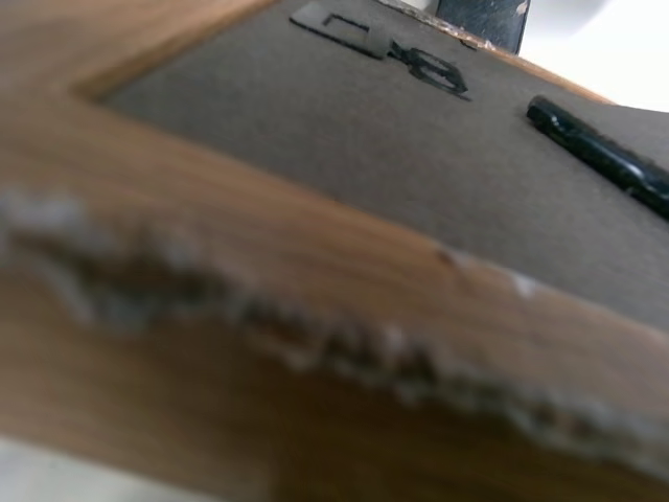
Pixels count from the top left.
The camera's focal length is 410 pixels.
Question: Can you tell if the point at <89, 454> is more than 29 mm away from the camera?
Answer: Yes

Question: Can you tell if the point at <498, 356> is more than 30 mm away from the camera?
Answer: Yes

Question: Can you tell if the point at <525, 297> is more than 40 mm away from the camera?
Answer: Yes

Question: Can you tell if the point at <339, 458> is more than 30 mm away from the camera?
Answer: Yes

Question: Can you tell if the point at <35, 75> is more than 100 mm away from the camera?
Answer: No

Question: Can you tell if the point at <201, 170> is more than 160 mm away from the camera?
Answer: No

